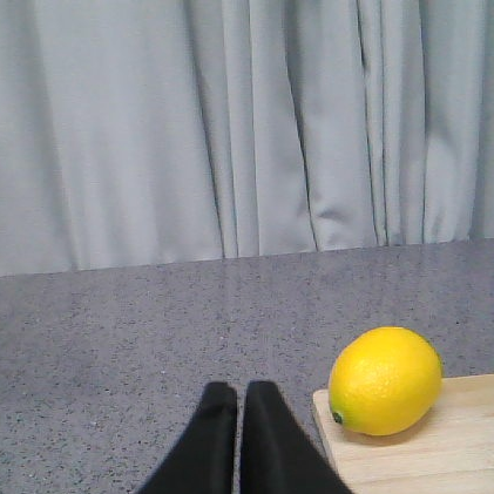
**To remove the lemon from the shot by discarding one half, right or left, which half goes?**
right

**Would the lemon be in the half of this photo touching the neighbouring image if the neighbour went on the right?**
yes

